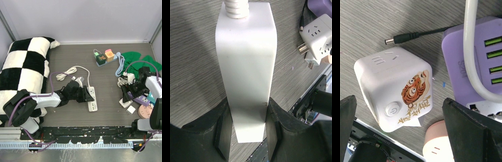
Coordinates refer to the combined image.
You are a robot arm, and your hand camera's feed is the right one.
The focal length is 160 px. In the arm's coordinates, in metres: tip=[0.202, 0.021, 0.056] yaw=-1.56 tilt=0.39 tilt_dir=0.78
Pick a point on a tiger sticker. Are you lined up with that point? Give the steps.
Tiger sticker: pixel (414, 90)
Where the gripper would land: (398, 100)
Gap right in the image ≈ 0.015 m
Gap up in the image ≈ 0.019 m
Image right, in the arm's axes = (cos(yaw), sin(yaw)) = (cos(-1.56), sin(-1.56)) = (0.011, -1.000)
Image up, in the arm's axes = (-sin(yaw), cos(yaw)) = (1.000, 0.011)
Move = gap right × image right + gap up × image up = 0.015 × (0.011, -1.000) + 0.019 × (1.000, 0.011) = (0.019, -0.015) m
Target = tip + move = (0.202, 0.021) + (0.019, -0.015) = (0.221, 0.006) m
Length of the move = √(0.019² + (-0.015)²) = 0.024 m
Lined up (within 0.02 m)? 0.024 ≥ 0.02, so no
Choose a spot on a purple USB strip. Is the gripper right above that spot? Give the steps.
Purple USB strip: pixel (486, 64)
Where the gripper would land: (398, 100)
Gap right in the image ≈ 0.066 m
Gap up in the image ≈ 0.044 m
Image right, in the arm's axes = (cos(yaw), sin(yaw)) = (cos(-1.56), sin(-1.56)) = (0.011, -1.000)
Image up, in the arm's axes = (-sin(yaw), cos(yaw)) = (1.000, 0.011)
Move = gap right × image right + gap up × image up = 0.066 × (0.011, -1.000) + 0.044 × (1.000, 0.011) = (0.045, -0.066) m
Target = tip + move = (0.202, 0.021) + (0.045, -0.066) = (0.247, -0.045) m
Length of the move = √(0.045² + (-0.066)²) = 0.080 m
Lined up (within 0.02 m)? 0.080 ≥ 0.02, so no
